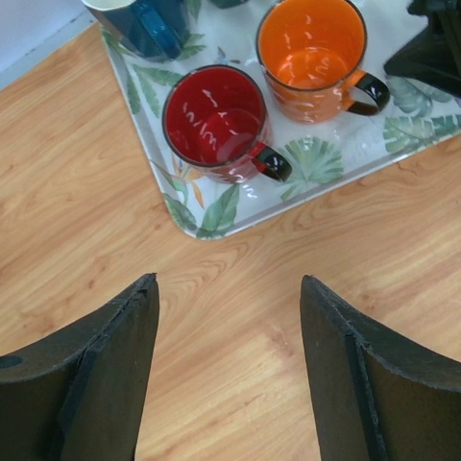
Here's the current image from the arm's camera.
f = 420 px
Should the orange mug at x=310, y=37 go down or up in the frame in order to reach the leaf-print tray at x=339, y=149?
down
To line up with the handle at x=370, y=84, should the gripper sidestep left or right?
right
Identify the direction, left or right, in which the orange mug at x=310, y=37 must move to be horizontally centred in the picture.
left
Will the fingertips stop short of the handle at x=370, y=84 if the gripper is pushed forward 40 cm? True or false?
false
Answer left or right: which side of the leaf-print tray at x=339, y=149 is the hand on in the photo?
left
